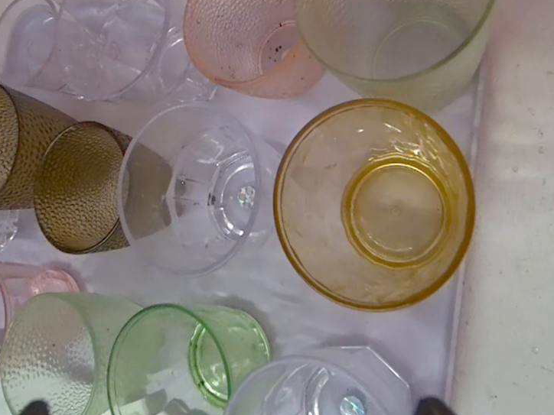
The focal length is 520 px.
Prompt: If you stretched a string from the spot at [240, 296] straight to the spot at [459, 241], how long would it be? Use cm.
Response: 16.2cm.

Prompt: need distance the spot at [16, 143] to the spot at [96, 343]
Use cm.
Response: 11.8cm.

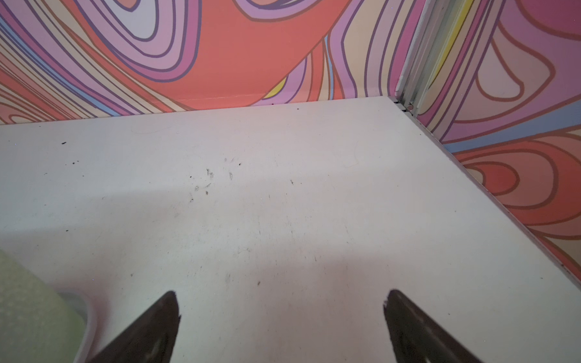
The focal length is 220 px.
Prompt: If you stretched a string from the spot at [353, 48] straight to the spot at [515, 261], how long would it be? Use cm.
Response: 34.2cm.

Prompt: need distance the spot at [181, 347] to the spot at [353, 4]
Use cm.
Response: 44.3cm.

